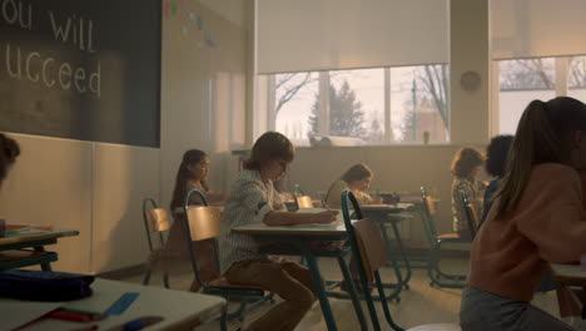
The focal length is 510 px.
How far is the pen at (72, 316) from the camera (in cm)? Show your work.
Edge pixels: (49, 313), (92, 319)
Real size across the view ≈ 6.2 cm
Size in the image = √((92 - 49)² + (319 - 313)²) = 43 px
Distance from the camera = focal length × real size / size in the image = 510 × 6.2 / 43 = 73.5 cm
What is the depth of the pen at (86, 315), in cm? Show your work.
Edge pixels: (61, 311), (105, 316)
Real size across the view ≈ 6.6 cm
Size in the image = √((105 - 61)² + (316 - 311)²) = 44 px
Distance from the camera = focal length × real size / size in the image = 510 × 6.6 / 44 = 76.5 cm
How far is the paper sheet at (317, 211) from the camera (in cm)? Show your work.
Edge pixels: (294, 212), (341, 212)
Real size across the view ≈ 20.4 cm
Size in the image = 341 - 294 = 47 px
Distance from the camera = focal length × real size / size in the image = 510 × 20.4 / 47 = 221.4 cm
